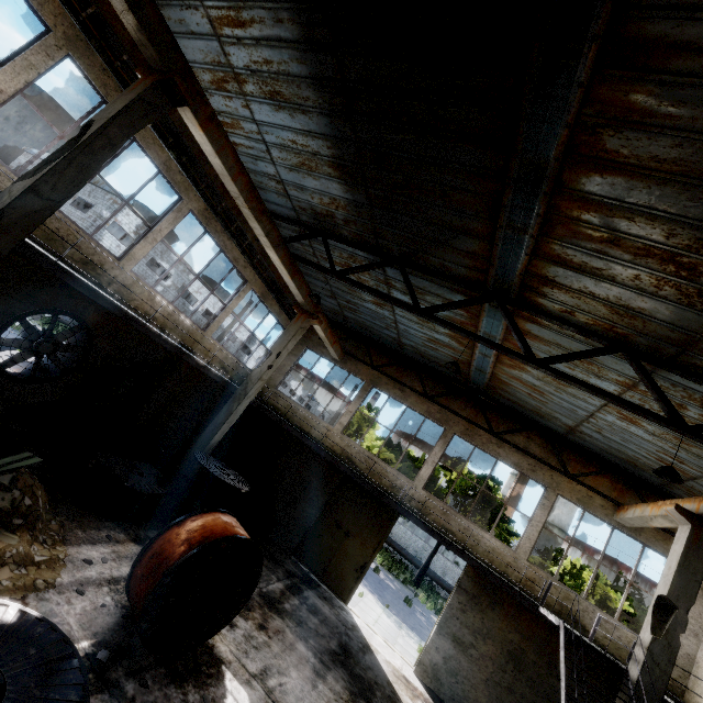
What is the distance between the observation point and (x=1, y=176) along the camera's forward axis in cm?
730

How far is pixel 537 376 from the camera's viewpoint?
11062 mm

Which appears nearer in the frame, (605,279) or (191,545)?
(191,545)

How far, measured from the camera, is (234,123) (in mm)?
9312

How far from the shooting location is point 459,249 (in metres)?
8.41

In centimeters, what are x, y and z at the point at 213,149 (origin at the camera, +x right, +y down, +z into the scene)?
(-294, -430, 750)

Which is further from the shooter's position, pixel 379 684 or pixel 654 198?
pixel 379 684

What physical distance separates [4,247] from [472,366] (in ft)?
42.4

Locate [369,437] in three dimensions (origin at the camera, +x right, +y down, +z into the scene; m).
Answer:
(1.57, 7.46, 30.39)

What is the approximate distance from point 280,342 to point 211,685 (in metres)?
9.20

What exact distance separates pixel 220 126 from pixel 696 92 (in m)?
7.70

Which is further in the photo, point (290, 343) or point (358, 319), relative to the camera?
point (358, 319)

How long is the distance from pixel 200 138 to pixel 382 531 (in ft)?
45.4

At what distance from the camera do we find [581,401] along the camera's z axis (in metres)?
10.7

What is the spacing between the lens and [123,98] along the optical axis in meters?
6.08

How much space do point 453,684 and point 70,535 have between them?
39.1 ft

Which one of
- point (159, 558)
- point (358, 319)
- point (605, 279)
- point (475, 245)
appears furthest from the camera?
point (358, 319)

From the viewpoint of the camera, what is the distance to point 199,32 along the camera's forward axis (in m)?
7.42

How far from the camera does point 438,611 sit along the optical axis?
78.0 ft

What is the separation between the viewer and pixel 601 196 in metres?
5.49

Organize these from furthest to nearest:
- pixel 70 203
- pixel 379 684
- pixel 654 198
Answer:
pixel 70 203 → pixel 379 684 → pixel 654 198

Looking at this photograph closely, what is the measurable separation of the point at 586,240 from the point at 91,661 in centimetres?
1011

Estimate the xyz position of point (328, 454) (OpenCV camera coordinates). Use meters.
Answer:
(-0.81, 3.70, 12.68)
